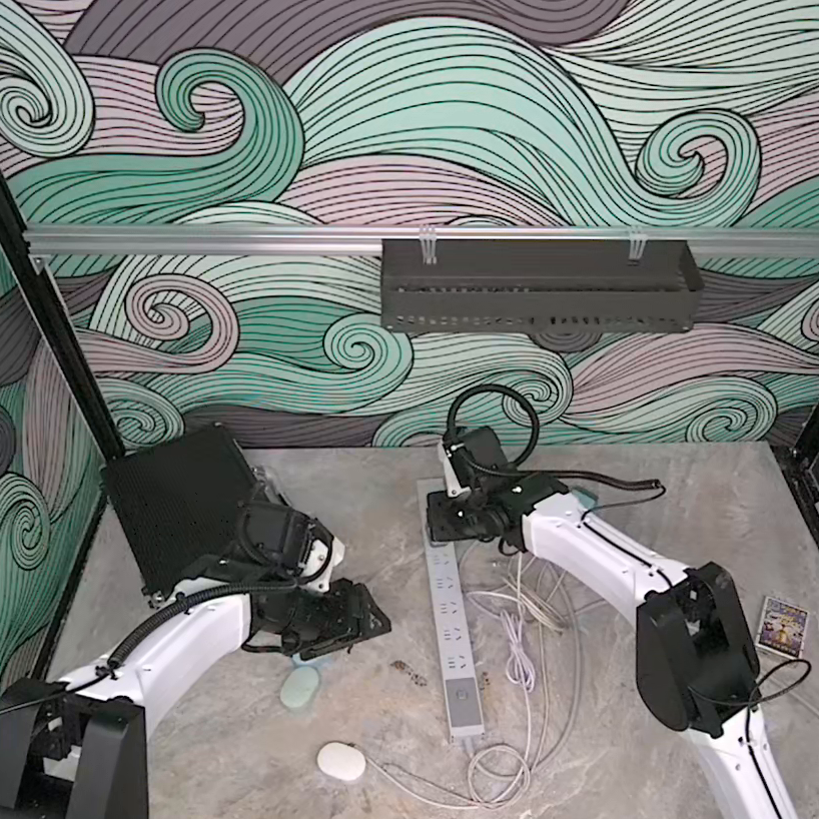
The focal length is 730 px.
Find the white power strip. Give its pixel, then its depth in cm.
(463, 681), 93.4 cm
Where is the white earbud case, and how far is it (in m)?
(341, 760), 0.876 m
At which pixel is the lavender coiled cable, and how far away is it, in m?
(520, 667), 0.952 m
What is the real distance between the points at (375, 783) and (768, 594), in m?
0.61
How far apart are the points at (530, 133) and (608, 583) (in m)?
0.56
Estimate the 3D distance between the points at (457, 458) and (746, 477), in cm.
61.5
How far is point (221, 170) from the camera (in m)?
0.92
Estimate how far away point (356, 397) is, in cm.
118.7
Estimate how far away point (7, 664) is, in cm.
97.1
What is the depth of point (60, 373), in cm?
111.2
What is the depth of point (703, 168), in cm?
91.6
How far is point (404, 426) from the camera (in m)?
1.24
